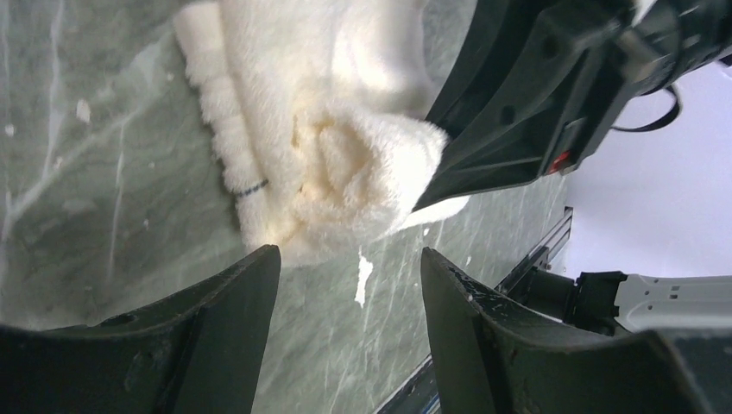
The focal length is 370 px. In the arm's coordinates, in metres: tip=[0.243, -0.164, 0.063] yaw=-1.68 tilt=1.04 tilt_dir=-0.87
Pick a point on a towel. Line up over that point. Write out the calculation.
Towel: at (306, 72)
Where the gripper would land: (301, 238)
Gap right in the picture ≈ 0.011 m
Gap up in the picture ≈ 0.073 m
Picture right, in the arm's axes = (cos(yaw), sin(yaw)) = (cos(-1.68), sin(-1.68)) = (-0.109, -0.994)
Picture up, in the arm's axes = (-sin(yaw), cos(yaw)) = (0.994, -0.109)
Move = gap right × picture right + gap up × picture up = 0.011 × (-0.109, -0.994) + 0.073 × (0.994, -0.109) = (0.071, -0.019) m
Target = tip + move = (0.243, -0.164) + (0.071, -0.019) = (0.314, -0.183) m
Length of the move = √(0.071² + (-0.019)²) = 0.073 m
Lined up already (within 0.02 m)? 0.073 ≥ 0.02, so no
